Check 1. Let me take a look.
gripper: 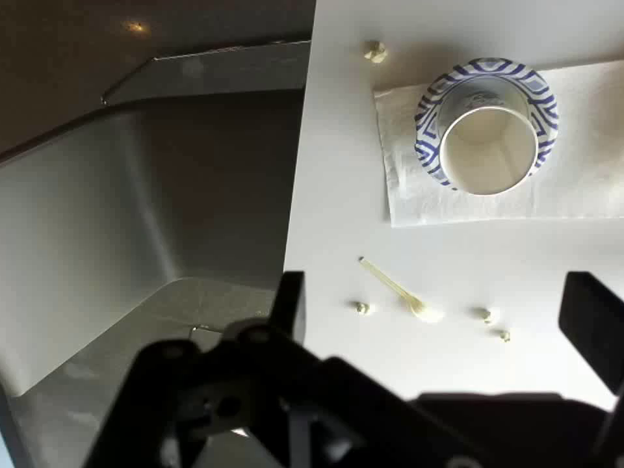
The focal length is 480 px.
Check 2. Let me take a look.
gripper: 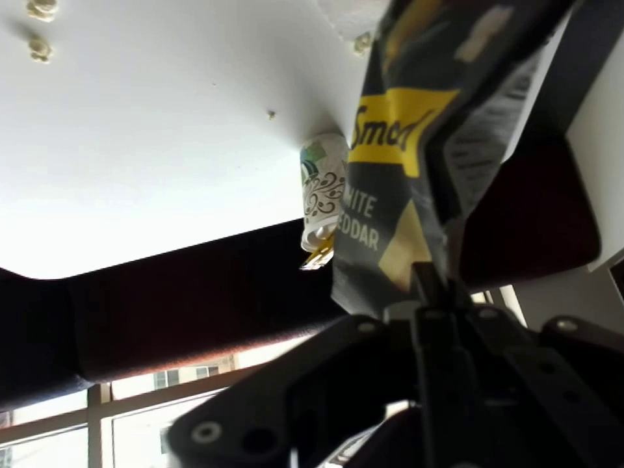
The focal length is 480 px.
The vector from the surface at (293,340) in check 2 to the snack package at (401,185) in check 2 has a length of 111 cm.
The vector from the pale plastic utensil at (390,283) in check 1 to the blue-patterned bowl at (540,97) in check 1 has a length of 32 cm.
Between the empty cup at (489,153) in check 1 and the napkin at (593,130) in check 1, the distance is 11 cm.
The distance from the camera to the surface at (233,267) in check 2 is 124 cm.
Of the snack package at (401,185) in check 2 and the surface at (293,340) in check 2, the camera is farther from the surface at (293,340) in check 2.
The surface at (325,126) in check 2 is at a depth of 54 cm.
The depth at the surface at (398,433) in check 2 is 9 cm.
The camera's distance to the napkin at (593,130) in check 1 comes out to 50 cm.
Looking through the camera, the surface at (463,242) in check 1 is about 62 cm away.
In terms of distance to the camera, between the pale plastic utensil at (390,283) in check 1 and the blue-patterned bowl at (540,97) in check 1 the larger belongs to the pale plastic utensil.
